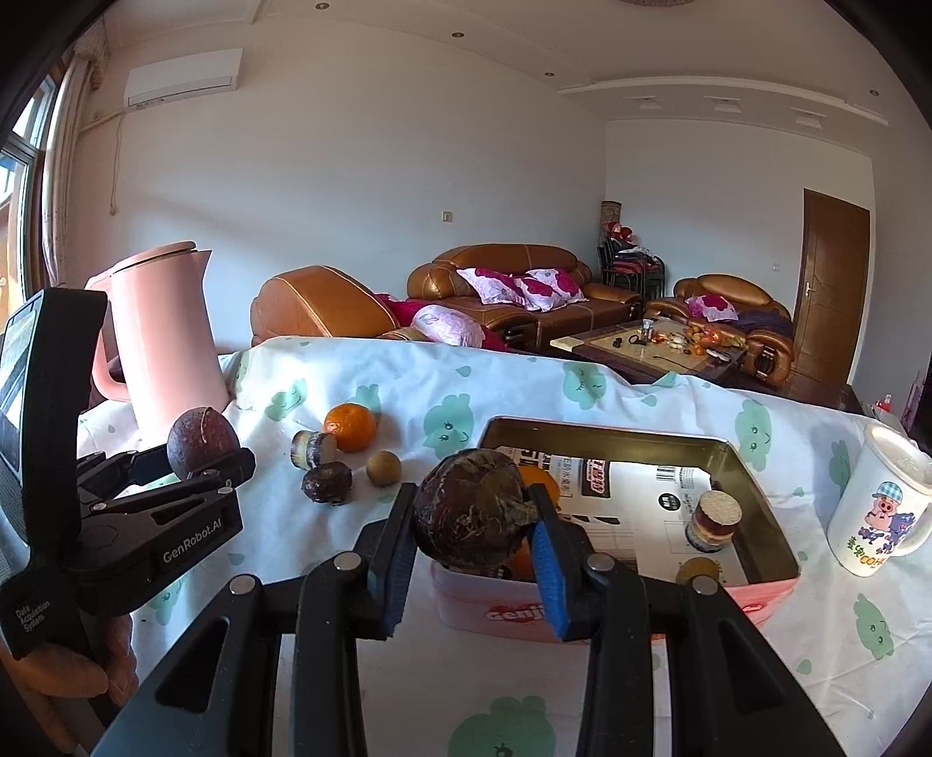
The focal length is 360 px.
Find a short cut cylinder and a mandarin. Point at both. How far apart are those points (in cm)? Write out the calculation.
Short cut cylinder: pixel (714, 519), depth ≈ 18.1 cm
Mandarin: pixel (350, 428), depth ≈ 29.8 cm
Gap across the image ≈ 26.5 cm
Depth gap = 29.8 - 18.1 = 11.7 cm
Straight-line distance = √(gap across the image² + depth gap²) = √(26.5² + 11.7²) = 29.0 cm
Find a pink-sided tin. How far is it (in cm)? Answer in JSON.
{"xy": [730, 473], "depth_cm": 22.3}
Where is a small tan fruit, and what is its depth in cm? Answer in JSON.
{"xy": [385, 469], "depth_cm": 26.2}
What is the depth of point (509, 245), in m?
2.974
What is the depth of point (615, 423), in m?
0.275
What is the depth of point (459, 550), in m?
0.099
